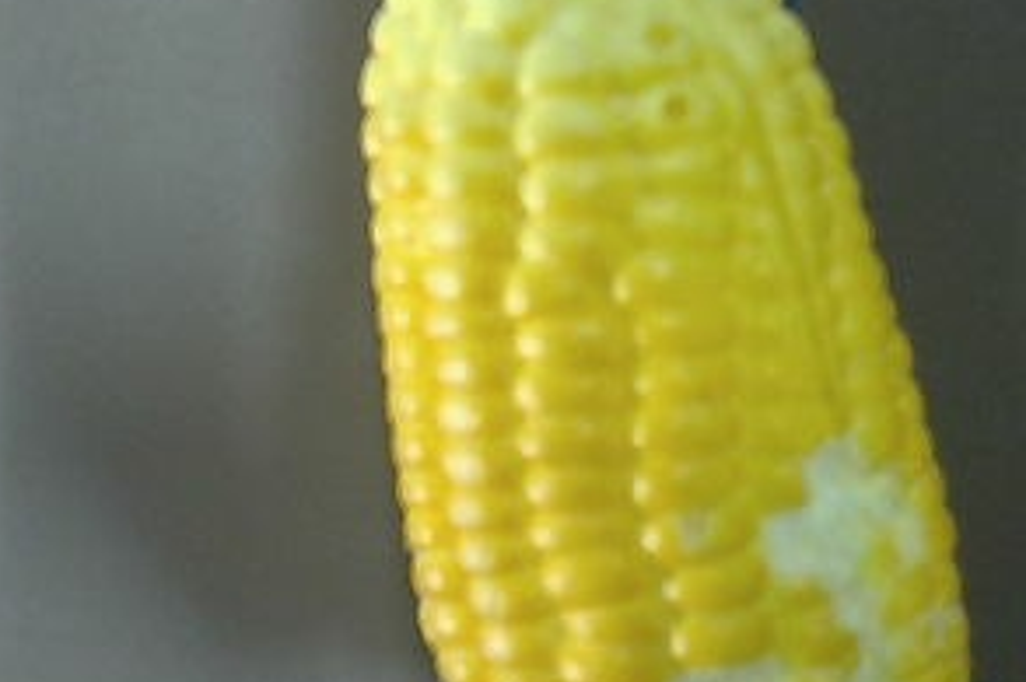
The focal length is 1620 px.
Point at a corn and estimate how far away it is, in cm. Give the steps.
Pixel: (674, 515)
Edges: (386, 377), (887, 293)
Apparent span = √((887 - 386)² + (377 - 293)²) = 508 px
Physical span ≈ 4.1 cm
Distance = focal length · physical span / apparent span = 1620 · 4.1 / 508 = 13.1 cm
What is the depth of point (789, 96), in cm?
12.9
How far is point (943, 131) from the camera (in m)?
0.163
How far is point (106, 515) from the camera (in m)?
0.165
